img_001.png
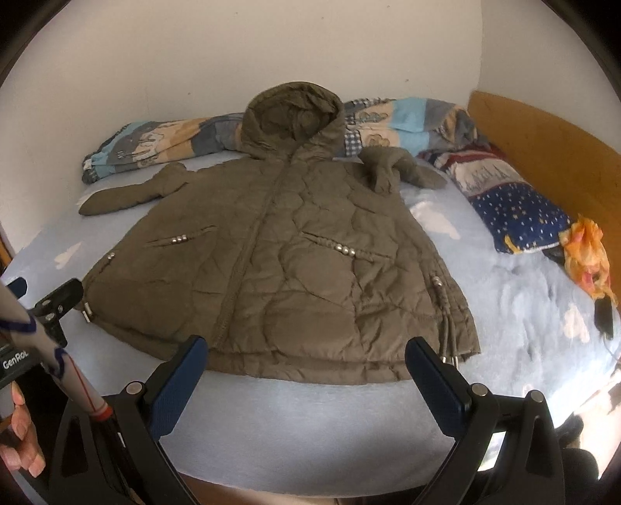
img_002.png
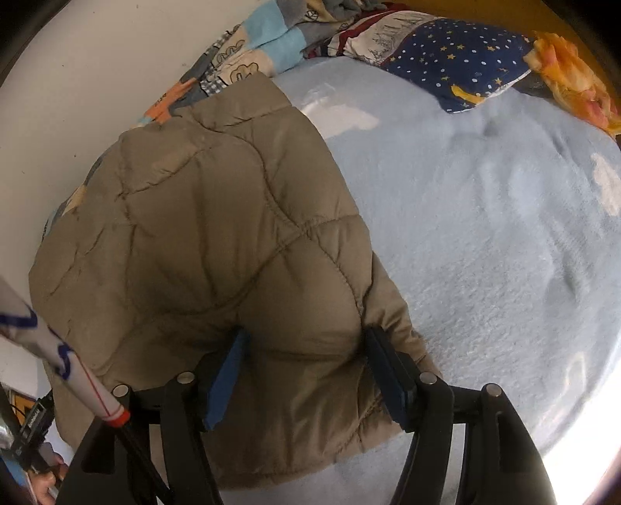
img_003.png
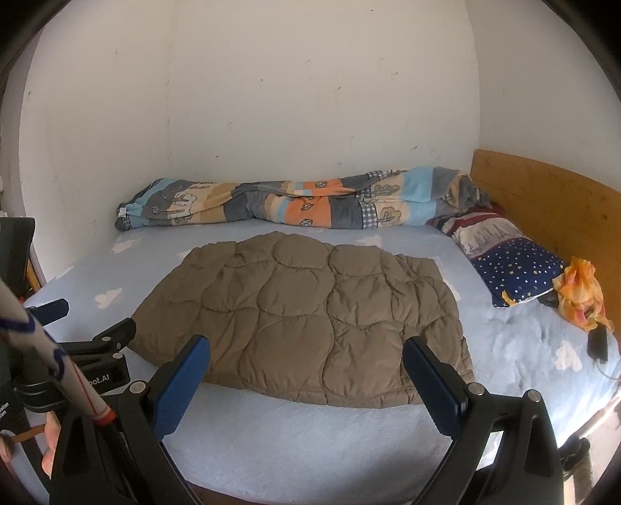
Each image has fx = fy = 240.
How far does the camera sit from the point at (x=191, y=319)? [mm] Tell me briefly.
310 mm.

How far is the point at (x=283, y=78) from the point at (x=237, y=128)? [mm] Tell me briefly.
About 385 mm apart.

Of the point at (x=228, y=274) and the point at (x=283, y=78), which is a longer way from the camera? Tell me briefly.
I'd go with the point at (x=283, y=78).

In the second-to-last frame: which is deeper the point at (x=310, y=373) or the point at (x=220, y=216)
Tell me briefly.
That's the point at (x=220, y=216).

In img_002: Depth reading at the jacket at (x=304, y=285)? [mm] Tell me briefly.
Its depth is about 107 mm.

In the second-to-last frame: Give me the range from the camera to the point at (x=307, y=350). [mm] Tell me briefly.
Roughly 105 mm from the viewpoint.

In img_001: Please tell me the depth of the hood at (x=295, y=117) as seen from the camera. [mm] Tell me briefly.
Around 572 mm.

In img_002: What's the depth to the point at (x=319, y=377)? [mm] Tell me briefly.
Maybe 103 mm.

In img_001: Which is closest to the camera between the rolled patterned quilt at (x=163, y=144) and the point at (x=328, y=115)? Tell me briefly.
The point at (x=328, y=115) is closest.

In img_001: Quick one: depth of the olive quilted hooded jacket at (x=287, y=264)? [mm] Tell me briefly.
Roughly 290 mm.

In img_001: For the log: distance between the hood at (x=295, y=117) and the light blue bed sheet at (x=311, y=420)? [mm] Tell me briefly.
~678 mm

